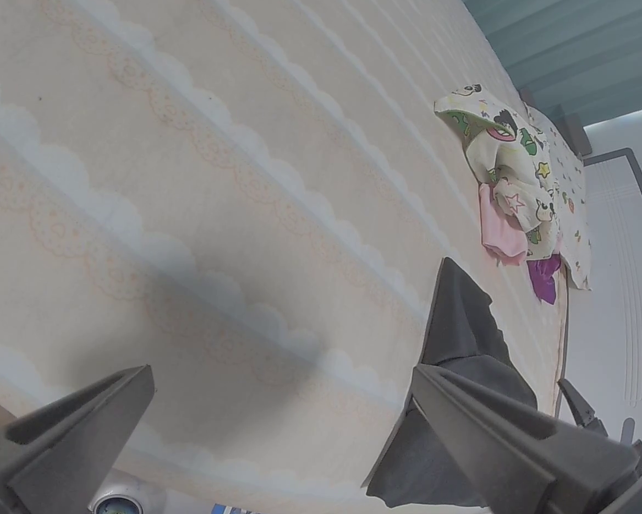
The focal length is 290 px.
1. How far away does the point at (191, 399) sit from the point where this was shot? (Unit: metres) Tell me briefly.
Approximately 0.112 meters.
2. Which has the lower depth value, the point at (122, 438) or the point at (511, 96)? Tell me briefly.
The point at (122, 438) is closest.
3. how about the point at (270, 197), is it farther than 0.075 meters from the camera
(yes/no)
Yes
